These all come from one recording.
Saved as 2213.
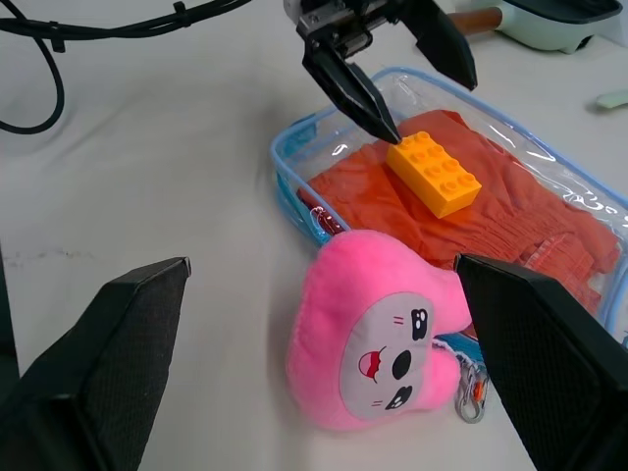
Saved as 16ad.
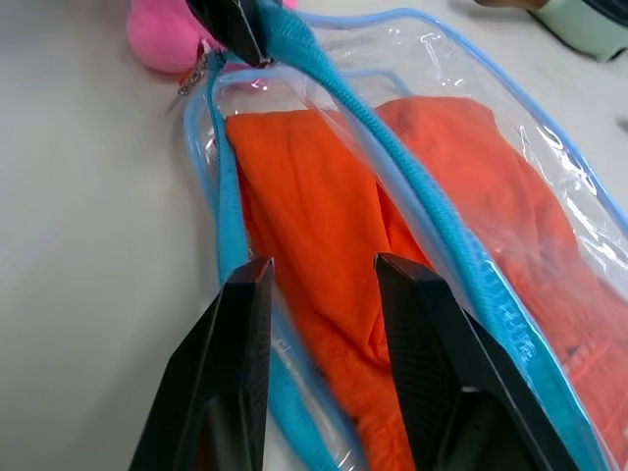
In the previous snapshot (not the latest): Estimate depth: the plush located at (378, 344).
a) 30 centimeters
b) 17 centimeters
b) 17 centimeters
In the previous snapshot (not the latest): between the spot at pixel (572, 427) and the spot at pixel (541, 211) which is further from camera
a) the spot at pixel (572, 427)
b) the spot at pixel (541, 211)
b) the spot at pixel (541, 211)
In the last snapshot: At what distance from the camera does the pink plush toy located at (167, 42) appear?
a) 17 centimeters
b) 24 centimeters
a) 17 centimeters
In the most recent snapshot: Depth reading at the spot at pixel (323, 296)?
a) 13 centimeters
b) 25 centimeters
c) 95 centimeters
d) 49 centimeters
a) 13 centimeters
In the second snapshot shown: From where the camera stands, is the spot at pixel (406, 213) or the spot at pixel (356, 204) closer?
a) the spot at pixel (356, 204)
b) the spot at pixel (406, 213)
b) the spot at pixel (406, 213)
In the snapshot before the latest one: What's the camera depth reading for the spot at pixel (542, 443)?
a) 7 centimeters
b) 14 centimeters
a) 7 centimeters
